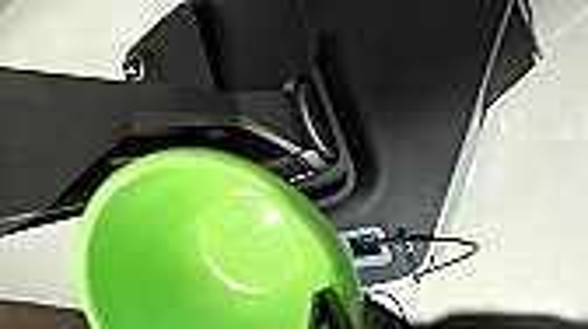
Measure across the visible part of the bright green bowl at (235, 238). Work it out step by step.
Actual span ~ 12.0 cm
Edge pixels: (78, 238), (337, 238)
Span in the image = 337 - 78 = 259 px
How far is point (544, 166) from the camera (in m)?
0.59
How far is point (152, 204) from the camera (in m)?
0.16
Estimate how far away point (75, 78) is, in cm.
18.6
